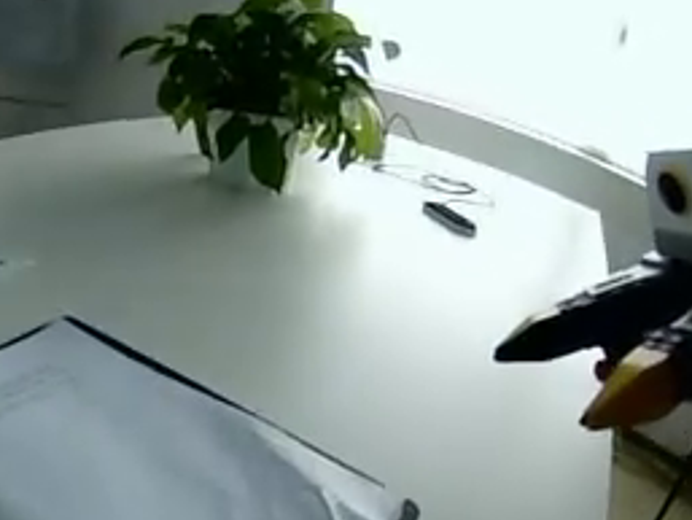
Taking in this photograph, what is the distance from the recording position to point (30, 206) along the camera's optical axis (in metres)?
0.672

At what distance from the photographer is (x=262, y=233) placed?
0.709 m

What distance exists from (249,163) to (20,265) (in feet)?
1.328

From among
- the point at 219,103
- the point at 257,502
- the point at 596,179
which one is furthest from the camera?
the point at 596,179

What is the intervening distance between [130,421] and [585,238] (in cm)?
118.6

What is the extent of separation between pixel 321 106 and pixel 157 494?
0.597 meters

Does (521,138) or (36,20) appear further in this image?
(36,20)

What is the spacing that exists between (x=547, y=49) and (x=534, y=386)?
207.3 centimetres

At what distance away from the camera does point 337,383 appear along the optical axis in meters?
0.432

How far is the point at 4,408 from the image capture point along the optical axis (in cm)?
29.4

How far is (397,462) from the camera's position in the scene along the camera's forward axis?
36.4 centimetres

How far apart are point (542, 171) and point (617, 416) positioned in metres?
2.179

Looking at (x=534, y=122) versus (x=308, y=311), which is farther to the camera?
(x=534, y=122)

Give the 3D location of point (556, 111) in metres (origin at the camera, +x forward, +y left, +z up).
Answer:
(2.237, -0.903, 0.653)

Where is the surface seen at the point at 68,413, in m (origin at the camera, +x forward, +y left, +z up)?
(0.311, 0.170, -0.092)

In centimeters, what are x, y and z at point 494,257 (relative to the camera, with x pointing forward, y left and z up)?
(86.5, -23.0, 1.3)

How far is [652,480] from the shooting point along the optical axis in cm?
196.6

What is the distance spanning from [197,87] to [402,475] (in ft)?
2.125

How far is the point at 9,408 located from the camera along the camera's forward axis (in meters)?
0.296

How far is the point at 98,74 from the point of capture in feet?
9.342

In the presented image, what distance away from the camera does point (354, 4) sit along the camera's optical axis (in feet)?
7.902

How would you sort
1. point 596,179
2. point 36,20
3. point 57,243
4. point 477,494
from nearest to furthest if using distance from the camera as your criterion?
point 477,494 < point 57,243 < point 596,179 < point 36,20
